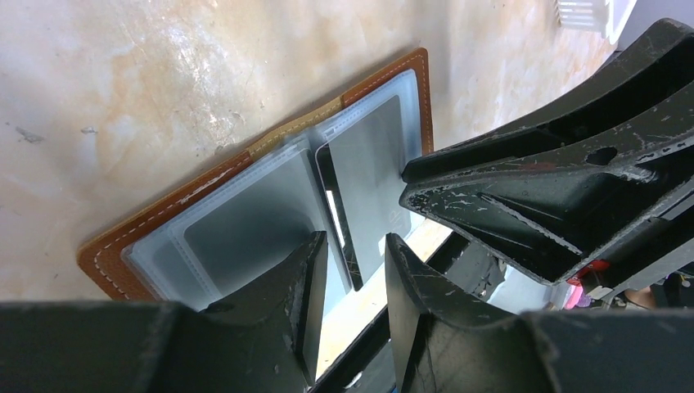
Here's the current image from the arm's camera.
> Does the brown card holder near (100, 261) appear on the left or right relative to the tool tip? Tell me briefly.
To reach the brown card holder near (100, 261), the hand has to go left.
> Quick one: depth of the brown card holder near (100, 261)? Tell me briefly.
The brown card holder near (100, 261) is at a depth of 9.9 cm.
